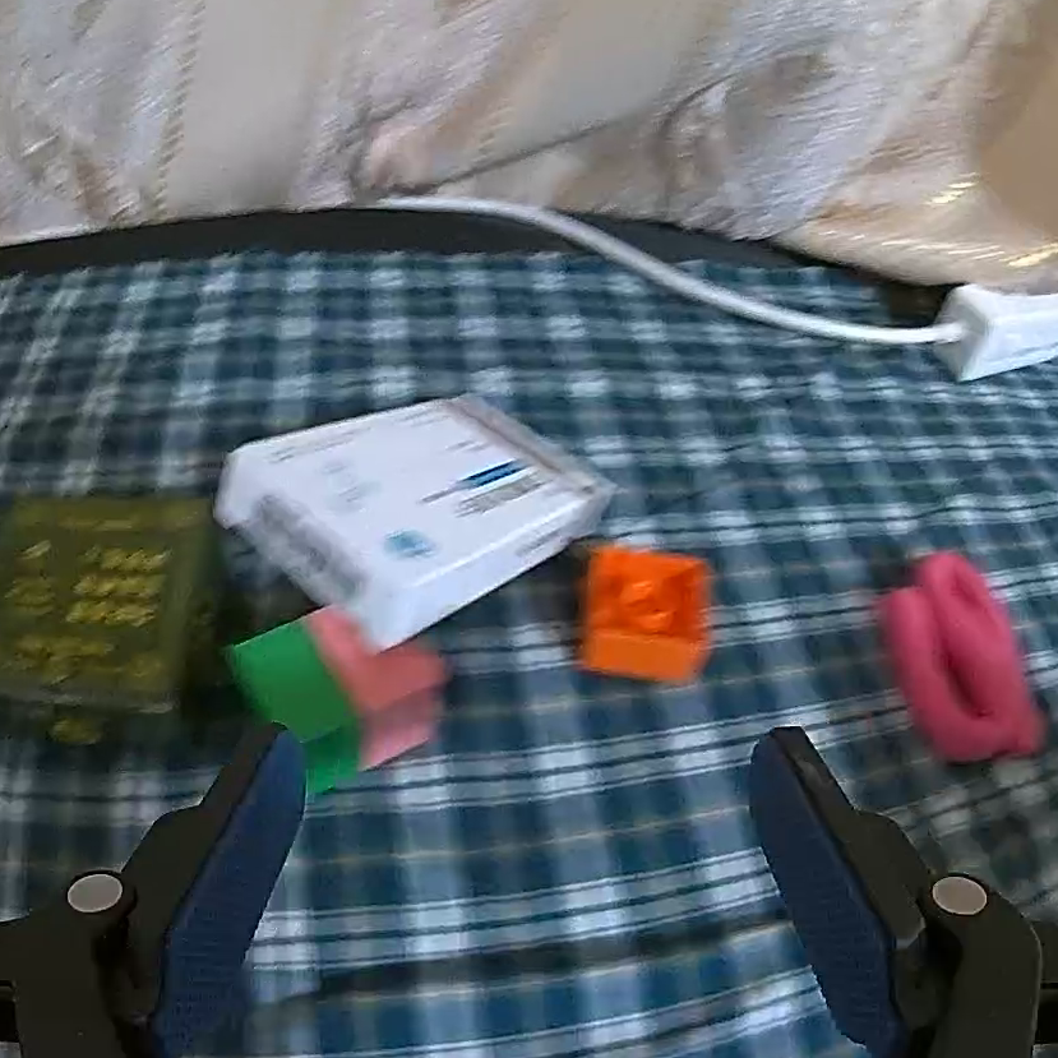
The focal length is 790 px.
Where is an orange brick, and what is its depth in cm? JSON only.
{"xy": [645, 614], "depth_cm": 21.4}
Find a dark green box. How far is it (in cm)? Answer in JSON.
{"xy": [83, 614], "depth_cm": 17.5}
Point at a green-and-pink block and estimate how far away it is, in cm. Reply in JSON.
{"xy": [333, 685], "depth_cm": 17.5}
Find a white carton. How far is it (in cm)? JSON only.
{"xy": [410, 506], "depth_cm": 19.6}
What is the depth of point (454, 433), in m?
0.24
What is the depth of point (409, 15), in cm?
29.0
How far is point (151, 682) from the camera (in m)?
0.17
